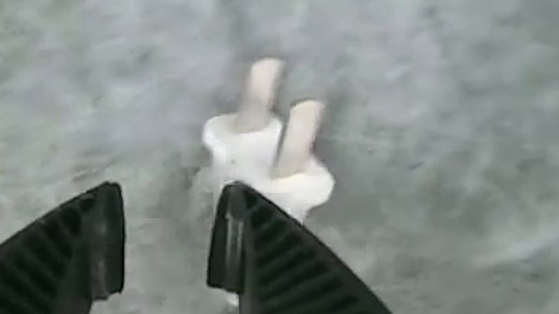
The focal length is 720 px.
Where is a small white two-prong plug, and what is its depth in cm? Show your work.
Position in the image: (260, 150)
Endpoints: (211, 151), (316, 136)
Size in the image = sqrt((316 - 211)^2 + (151 - 136)^2) = 106 px
Real size ≈ 2.1 cm
Distance = focal length * real size / size in the image = 720 * 2.1 / 106 = 14.3 cm
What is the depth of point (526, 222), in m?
0.147
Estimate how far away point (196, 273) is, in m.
0.158
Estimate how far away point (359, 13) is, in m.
0.128
